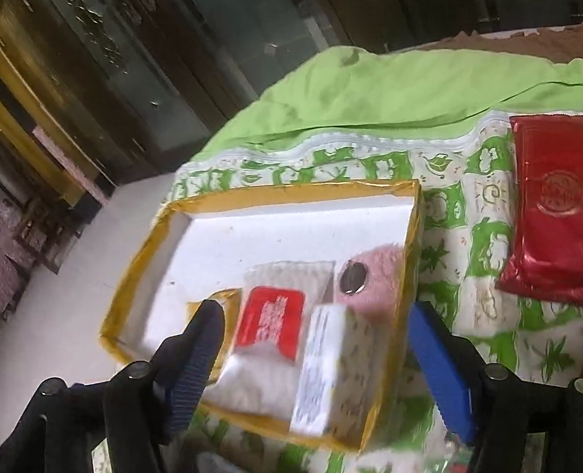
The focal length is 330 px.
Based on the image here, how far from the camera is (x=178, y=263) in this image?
0.371 m

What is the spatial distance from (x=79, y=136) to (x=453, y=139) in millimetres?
2700

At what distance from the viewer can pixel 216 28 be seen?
39.08 inches

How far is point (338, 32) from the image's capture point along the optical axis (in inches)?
33.62

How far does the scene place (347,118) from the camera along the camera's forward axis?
1.040ft

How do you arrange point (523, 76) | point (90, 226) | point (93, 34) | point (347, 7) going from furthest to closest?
point (90, 226), point (93, 34), point (347, 7), point (523, 76)

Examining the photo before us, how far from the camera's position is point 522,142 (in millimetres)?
202

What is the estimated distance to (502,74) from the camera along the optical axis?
0.800 feet

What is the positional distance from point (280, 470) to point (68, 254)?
278.7 cm

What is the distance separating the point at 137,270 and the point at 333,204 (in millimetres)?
238

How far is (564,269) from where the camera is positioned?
5.73 inches

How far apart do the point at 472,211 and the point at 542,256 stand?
2.57 inches

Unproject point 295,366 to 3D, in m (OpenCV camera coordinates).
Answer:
(0.001, 0.082, 0.193)

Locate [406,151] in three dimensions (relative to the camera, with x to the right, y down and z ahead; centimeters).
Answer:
(10.0, -7.4, 26.6)

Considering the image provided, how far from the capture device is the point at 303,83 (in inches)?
15.16

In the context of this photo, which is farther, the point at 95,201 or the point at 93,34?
the point at 95,201

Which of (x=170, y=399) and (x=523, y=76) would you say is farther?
(x=523, y=76)

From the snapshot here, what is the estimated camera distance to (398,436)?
0.538ft

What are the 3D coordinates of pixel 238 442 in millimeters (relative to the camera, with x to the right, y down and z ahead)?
(-42, 157, 210)

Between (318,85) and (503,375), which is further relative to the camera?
(318,85)

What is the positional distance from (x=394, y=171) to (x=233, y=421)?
0.228 metres

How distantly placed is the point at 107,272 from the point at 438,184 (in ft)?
6.111

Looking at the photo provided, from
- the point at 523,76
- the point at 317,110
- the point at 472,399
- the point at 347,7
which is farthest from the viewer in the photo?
the point at 347,7
